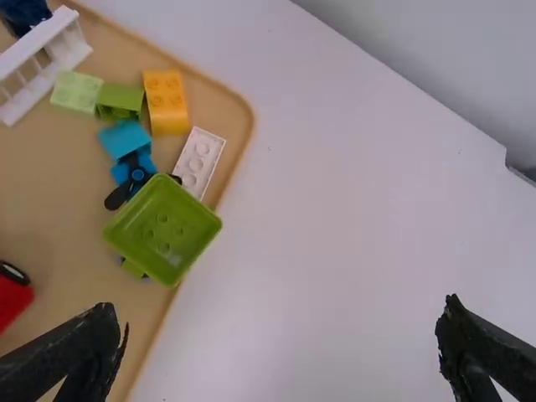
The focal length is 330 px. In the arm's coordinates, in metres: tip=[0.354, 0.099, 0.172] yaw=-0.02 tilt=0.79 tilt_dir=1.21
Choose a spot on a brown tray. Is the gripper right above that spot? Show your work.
Brown tray: at (240, 125)
Spot straight below the gripper: (200, 305)
Offset right in the image ≈ 0.029 m
Offset up in the image ≈ 0.172 m
Image right, in the arm's axes = (cos(yaw), sin(yaw)) = (cos(-0.02), sin(-0.02)) = (1.000, -0.020)
Image up, in the arm's axes = (-sin(yaw), cos(yaw)) = (0.020, 1.000)
Move = offset right × image right + offset up × image up = 0.029 × (1.000, -0.020) + 0.172 × (0.020, 1.000) = (0.032, 0.171) m
Target = tip + move = (0.354, 0.099) + (0.032, 0.171) = (0.386, 0.270) m
Length of the move = √(0.032² + 0.171²) = 0.174 m
Lined up (within 0.02 m)? 0.174 ≥ 0.02, so no
